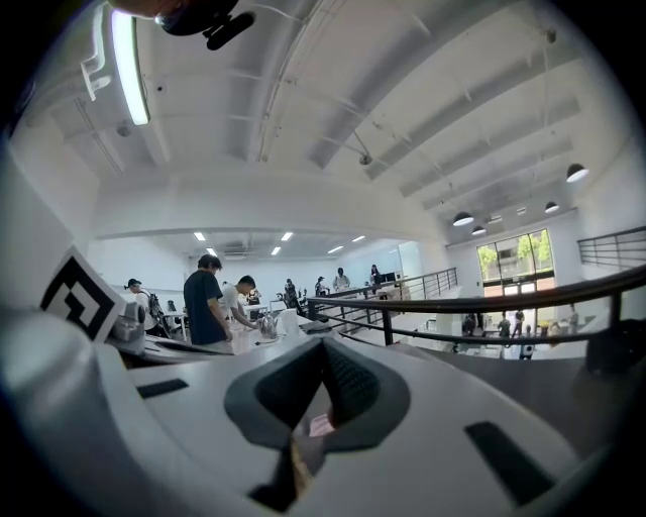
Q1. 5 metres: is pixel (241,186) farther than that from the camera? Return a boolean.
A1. false

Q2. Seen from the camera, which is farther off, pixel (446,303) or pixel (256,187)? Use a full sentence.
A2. Of pixel (446,303) and pixel (256,187), the one farther from the camera is pixel (256,187).

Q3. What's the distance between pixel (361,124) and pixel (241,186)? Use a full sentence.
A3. Pixel (361,124) and pixel (241,186) sit about 2.13 metres from each other.

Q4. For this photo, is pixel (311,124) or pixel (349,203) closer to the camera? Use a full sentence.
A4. Of pixel (311,124) and pixel (349,203), the lower depth value goes to pixel (311,124).

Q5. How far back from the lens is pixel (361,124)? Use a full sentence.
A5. Pixel (361,124) has a depth from the camera of 1.87 metres.

